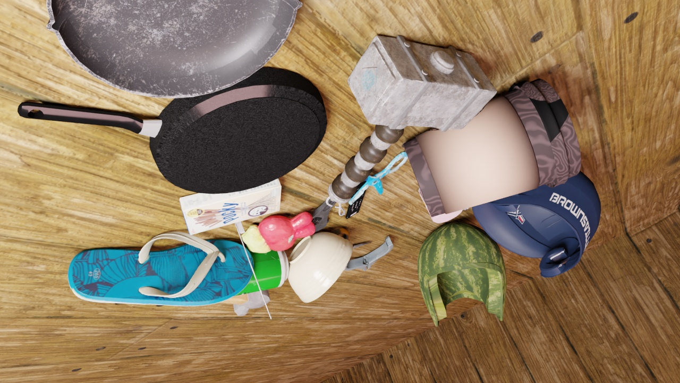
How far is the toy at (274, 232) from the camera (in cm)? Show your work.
Opposite edges: (242, 236), (315, 229)
True size across the line of sight ≈ 13.2 cm
Size in the image = √((315 − 242)² + (236 − 229)²) = 73 px
Focal length ≈ 490 px
Distance from the camera = focal length × true size / size in the image = 490 × 13.2 / 73 = 88.6 cm
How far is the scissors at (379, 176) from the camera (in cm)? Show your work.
Opposite edges: (348, 204), (405, 152)
True size across the line of sight ≈ 13.1 cm
Size in the image = √((405 − 348)² + (204 − 152)²) = 77 px
Distance from the camera = focal length × true size / size in the image = 490 × 13.1 / 77 = 83.4 cm
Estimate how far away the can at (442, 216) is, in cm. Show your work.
Opposite edges: (418, 190), (461, 211)
True size across the line of sight ≈ 9.9 cm
Size in the image = √((461 − 418)² + (211 − 190)²) = 48 px
Distance from the camera = focal length × true size / size in the image = 490 × 9.9 / 48 = 101.1 cm
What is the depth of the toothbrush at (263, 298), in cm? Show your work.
Opposite edges: (239, 221), (252, 308)
True size across the line of sight ≈ 14.1 cm
Size in the image = √((252 − 239)² + (308 − 221)²) = 88 px
Distance from the camera = focal length × true size / size in the image = 490 × 14.1 / 88 = 78.5 cm
